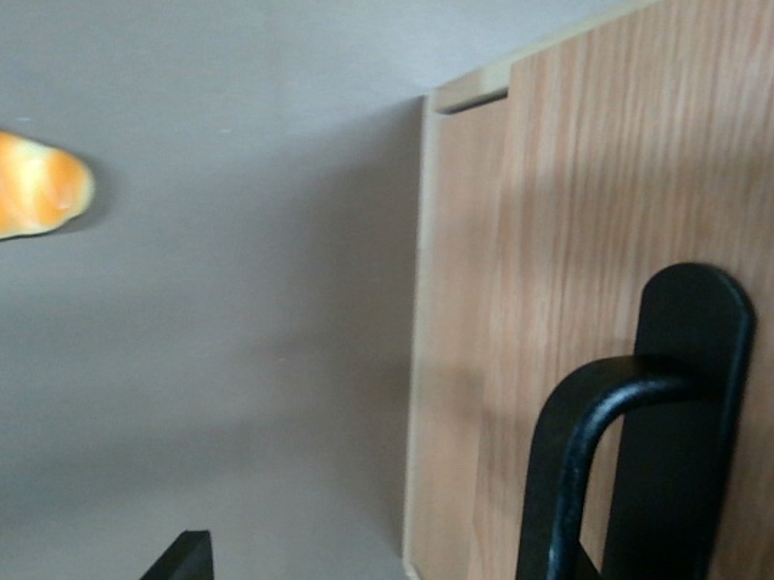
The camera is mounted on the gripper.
Query: tool tip to the top drawer at (611,269), in tool frame
Round it.
Result: 7 cm right, 7 cm up, 1 cm forward.
